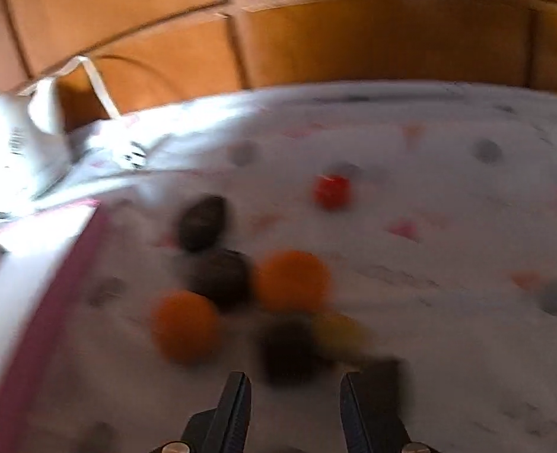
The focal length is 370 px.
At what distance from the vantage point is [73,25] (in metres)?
0.435

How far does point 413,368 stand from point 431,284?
60 mm

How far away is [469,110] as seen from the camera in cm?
37.7

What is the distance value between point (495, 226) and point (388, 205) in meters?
0.084

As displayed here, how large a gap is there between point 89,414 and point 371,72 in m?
0.464

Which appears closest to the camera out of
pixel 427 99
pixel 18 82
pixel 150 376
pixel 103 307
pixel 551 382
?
pixel 551 382

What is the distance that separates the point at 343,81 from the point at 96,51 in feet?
1.201

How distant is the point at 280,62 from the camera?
0.451 m

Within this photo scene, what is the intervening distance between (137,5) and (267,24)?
187 mm

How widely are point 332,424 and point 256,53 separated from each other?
1.464 feet

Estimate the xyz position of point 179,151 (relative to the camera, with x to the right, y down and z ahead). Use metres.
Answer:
(-0.118, -0.093, 0.423)

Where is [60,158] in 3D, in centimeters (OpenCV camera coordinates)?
(-31.7, -11.1, 46.3)

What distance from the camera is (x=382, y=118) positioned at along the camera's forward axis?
15.18 inches

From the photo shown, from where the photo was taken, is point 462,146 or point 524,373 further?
point 462,146

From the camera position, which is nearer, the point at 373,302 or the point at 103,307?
the point at 373,302

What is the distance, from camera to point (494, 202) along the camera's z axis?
253mm

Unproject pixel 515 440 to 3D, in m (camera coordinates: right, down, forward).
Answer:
(0.108, 0.092, 0.118)

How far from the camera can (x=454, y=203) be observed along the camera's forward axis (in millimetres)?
260

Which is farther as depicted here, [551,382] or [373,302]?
[373,302]

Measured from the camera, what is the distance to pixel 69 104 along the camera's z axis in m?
0.519

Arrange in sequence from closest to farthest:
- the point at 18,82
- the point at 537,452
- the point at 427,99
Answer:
the point at 537,452 < the point at 427,99 < the point at 18,82

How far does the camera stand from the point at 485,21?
13.96 inches

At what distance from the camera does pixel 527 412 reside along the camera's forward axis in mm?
126
